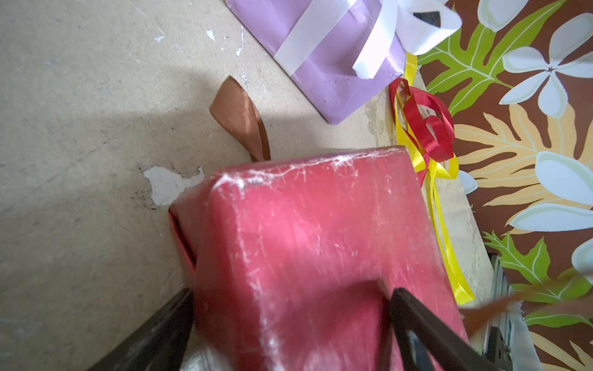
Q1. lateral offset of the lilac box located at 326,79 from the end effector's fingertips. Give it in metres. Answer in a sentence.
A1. The off-center distance of the lilac box located at 326,79 from the gripper centerline is 0.027m right.

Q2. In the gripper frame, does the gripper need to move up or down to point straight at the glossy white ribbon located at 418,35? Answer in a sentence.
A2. In the gripper's frame, pointing straight at the glossy white ribbon located at 418,35 requires the gripper to move up.

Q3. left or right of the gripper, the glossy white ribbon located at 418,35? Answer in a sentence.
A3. For alignment with the glossy white ribbon located at 418,35, the direction of travel is right.

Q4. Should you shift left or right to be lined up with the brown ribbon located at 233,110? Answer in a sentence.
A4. For alignment with the brown ribbon located at 233,110, the direction of travel is left.

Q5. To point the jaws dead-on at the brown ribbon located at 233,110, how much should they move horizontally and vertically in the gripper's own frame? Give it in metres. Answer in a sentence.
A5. To center the brown ribbon located at 233,110 on the tool axis, the gripper moves 0.043m left and 0.065m up.

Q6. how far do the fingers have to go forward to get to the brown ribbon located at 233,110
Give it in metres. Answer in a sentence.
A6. Counting only the direction the gripper points, the brown ribbon located at 233,110 is ahead of the jaw tips by 0.090m.

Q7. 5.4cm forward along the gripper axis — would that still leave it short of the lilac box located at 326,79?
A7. yep

